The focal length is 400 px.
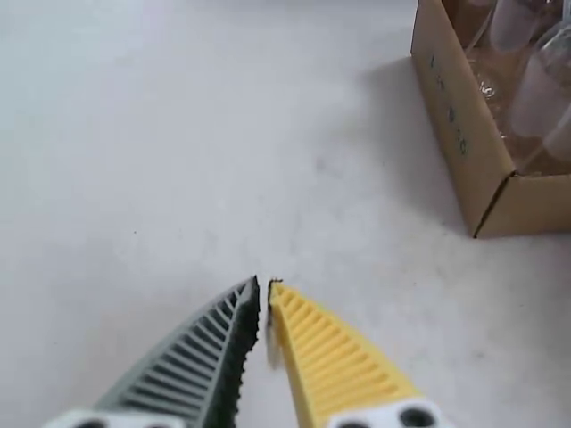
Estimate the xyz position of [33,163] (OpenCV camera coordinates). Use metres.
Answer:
(-0.163, -0.033, 0.261)

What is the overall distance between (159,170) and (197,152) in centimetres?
2.6

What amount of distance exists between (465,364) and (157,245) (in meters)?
0.16

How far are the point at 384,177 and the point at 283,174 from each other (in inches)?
2.26

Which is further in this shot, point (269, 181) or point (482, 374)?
point (269, 181)

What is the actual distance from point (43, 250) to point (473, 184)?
0.746ft

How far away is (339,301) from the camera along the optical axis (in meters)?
0.19

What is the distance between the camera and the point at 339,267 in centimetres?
19.7

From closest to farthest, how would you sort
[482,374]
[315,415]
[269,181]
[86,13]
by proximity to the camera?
1. [315,415]
2. [482,374]
3. [269,181]
4. [86,13]

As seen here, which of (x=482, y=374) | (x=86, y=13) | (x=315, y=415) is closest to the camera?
(x=315, y=415)

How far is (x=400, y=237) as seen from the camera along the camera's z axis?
0.666ft

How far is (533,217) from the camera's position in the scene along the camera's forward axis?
18.2cm

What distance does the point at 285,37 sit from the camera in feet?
1.01

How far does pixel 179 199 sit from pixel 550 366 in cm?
19.5

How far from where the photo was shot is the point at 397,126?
24.4 cm

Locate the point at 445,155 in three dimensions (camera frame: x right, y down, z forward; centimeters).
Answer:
(8.9, -3.3, 22.5)

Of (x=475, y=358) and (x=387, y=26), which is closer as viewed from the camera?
(x=475, y=358)

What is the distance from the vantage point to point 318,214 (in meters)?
0.21

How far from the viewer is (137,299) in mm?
201

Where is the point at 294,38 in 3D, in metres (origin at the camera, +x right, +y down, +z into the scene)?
(0.007, -0.133, 0.305)

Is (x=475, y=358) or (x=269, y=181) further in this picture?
(x=269, y=181)

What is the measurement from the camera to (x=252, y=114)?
264 millimetres
